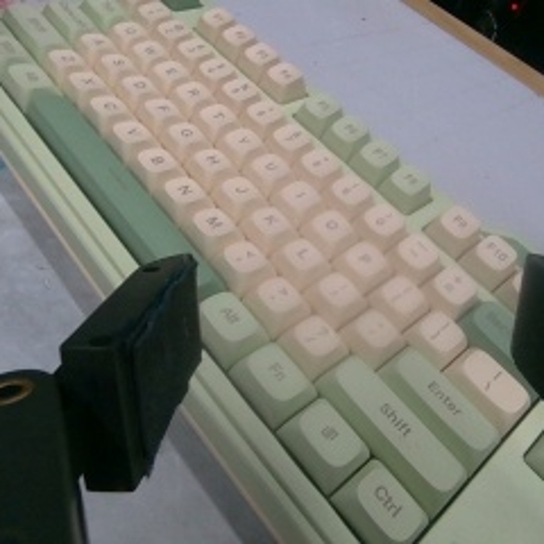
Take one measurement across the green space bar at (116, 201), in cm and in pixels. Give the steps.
Real span ≈ 1.7 cm
Opposite edges: (101, 214), (138, 184)
Apparent span = sqrt((138 - 101)^2 + (214 - 184)^2) = 48 px
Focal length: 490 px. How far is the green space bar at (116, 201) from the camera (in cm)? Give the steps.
Distance = focal length * real span / apparent span = 490 * 1.7 / 48 = 17.4 cm
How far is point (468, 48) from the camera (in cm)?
42.7
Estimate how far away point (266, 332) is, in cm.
15.9
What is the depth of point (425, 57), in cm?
39.2
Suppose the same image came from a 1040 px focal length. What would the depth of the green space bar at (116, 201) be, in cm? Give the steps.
Distance = focal length * real span / apparent span = 1040 * 1.7 / 48 = 36.8 cm
